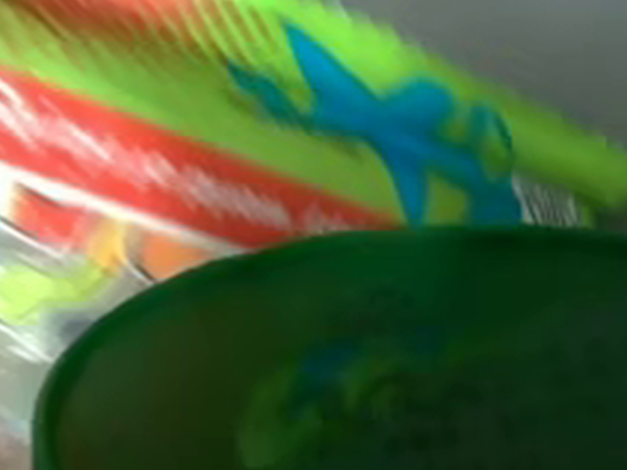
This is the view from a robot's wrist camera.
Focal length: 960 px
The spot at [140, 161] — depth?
0.098 m
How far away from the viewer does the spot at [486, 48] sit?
0.123 m
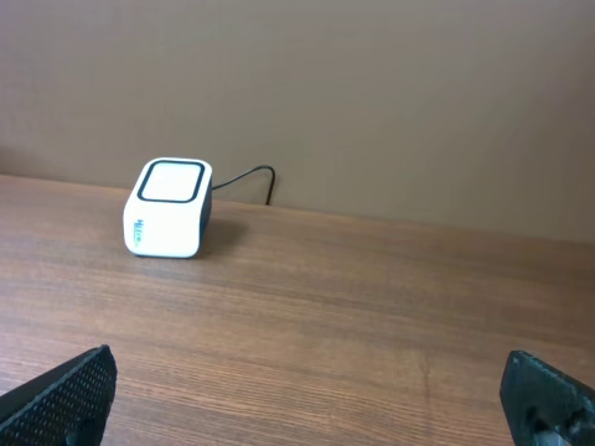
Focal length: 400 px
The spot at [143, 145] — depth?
0.639 m
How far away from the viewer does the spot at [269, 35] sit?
0.538 m
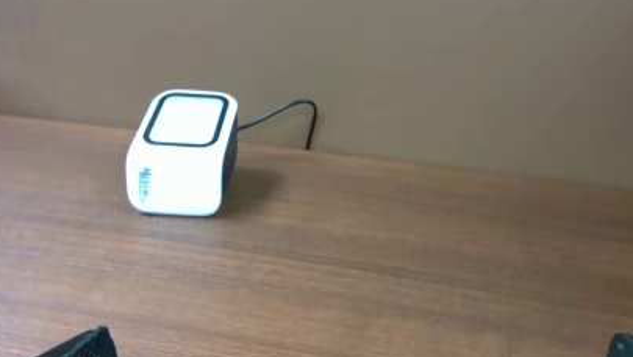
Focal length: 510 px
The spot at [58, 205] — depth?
0.509 m
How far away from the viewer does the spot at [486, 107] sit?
0.579 m
